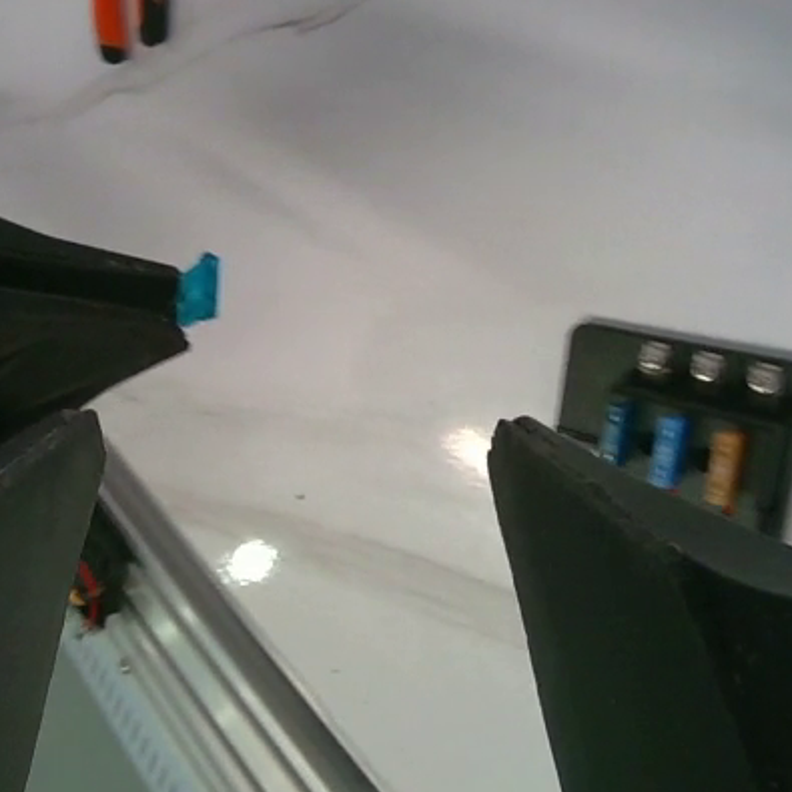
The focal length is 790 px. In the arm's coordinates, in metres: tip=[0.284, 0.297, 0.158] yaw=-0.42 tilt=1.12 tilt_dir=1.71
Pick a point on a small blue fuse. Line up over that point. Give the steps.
Small blue fuse: at (618, 420)
Where the gripper would land: (604, 391)
Gap right in the image ≈ 0.009 m
Gap up in the image ≈ -0.007 m
Image right, in the arm's axes = (cos(yaw), sin(yaw)) = (cos(-0.42), sin(-0.42)) = (0.913, -0.408)
Image up, in the arm's axes = (-sin(yaw), cos(yaw)) = (0.408, 0.913)
Move = gap right * image right + gap up * image up = 0.009 * (0.913, -0.408) + (-0.007) * (0.408, 0.913) = (0.005, -0.010) m
Goal = tip + move = (0.284, 0.297) + (0.005, -0.010) = (0.289, 0.287) m
Length of the move = sqrt(0.005^2 + (-0.010)^2) = 0.011 m
Lined up to begin with (within 0.02 m)? 0.011 < 0.02, so yes
